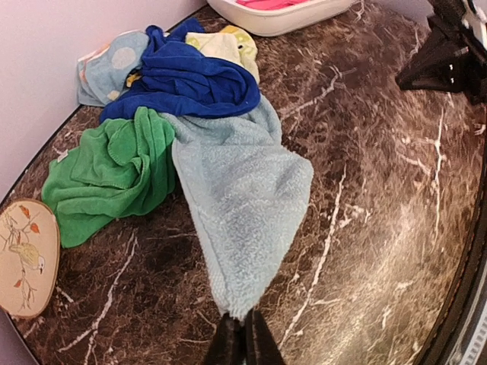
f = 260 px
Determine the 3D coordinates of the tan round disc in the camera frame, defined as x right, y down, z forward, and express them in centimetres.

(-34.5, 8.0, 33.3)

